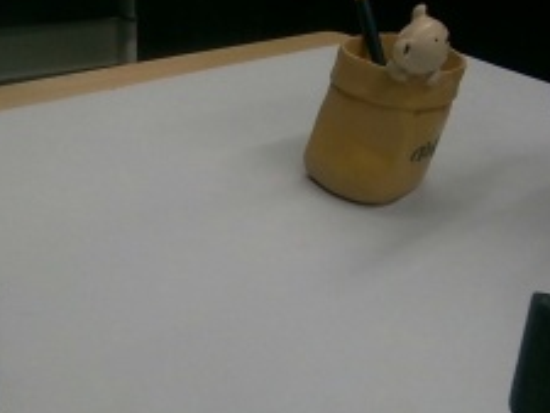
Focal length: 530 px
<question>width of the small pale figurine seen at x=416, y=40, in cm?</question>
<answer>2.7 cm</answer>
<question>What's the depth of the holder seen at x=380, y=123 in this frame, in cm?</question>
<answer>29.0 cm</answer>
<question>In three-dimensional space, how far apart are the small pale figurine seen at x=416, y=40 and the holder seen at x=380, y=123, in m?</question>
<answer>0.046 m</answer>
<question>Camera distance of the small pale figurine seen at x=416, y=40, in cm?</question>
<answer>25.6 cm</answer>
